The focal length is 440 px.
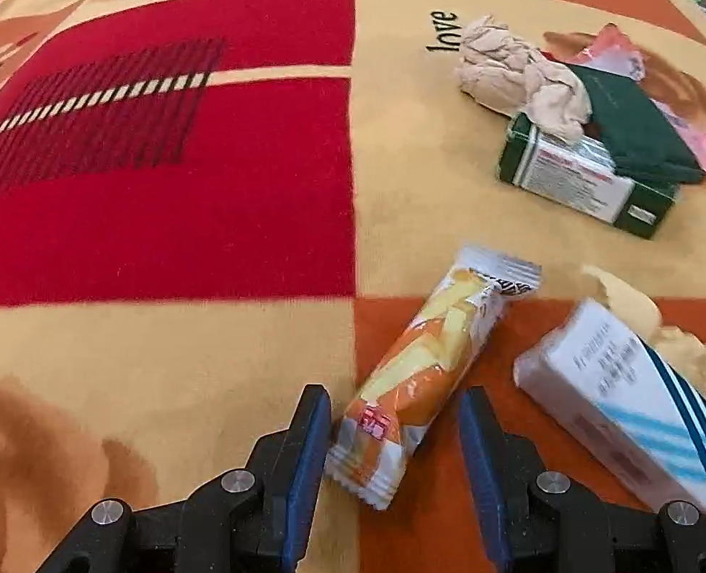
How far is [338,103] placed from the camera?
195 mm

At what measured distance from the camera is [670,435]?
93mm

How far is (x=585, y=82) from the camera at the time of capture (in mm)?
169

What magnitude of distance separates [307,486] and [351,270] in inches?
3.19

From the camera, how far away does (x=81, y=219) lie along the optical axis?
165mm

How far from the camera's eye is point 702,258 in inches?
6.05

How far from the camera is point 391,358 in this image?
126mm

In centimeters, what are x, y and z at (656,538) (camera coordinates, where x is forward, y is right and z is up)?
(5.8, 5.5, -4.7)

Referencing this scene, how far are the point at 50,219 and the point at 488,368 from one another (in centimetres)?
19.1

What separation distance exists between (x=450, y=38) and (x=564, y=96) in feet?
0.344

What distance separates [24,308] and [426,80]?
213 mm

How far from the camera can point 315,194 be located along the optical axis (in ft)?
0.552

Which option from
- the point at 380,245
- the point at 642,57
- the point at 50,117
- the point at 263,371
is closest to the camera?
the point at 263,371

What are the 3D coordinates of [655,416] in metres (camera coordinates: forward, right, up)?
(0.096, 0.081, -0.035)

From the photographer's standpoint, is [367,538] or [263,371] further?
[263,371]

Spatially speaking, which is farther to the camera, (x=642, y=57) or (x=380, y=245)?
(x=642, y=57)

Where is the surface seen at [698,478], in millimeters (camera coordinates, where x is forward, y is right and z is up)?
(86, 93, -53)

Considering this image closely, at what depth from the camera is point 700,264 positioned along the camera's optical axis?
0.153 meters

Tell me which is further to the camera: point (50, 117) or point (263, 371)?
point (50, 117)

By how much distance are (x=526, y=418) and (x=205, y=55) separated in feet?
0.792

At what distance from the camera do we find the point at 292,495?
0.257ft

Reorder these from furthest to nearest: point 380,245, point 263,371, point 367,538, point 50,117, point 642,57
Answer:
point 642,57
point 50,117
point 380,245
point 263,371
point 367,538

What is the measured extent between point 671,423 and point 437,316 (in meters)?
0.076
